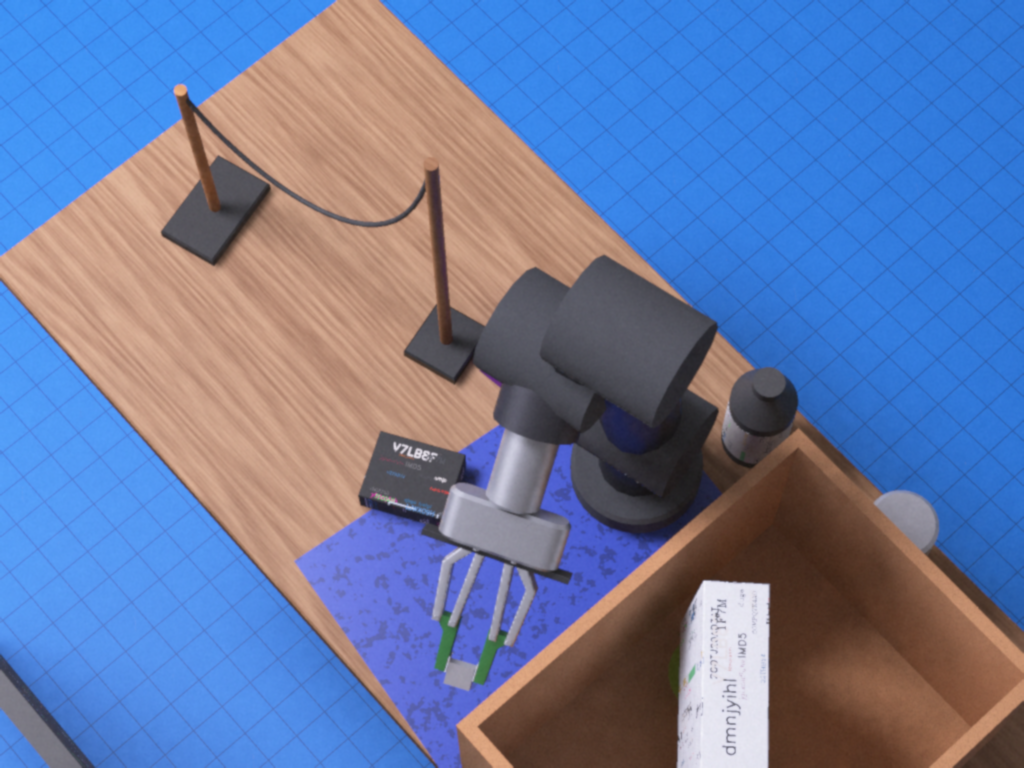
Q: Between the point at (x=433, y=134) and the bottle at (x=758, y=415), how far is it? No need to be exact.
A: 0.5 metres.
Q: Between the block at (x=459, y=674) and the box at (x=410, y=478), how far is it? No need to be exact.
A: 0.3 metres.
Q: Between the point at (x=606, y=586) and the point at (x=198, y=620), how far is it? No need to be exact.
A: 1.0 metres.
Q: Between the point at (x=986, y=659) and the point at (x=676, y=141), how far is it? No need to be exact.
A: 1.5 metres.
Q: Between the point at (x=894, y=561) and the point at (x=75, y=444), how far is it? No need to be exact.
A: 1.5 metres.
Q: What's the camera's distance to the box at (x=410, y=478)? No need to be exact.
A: 2.1 metres.
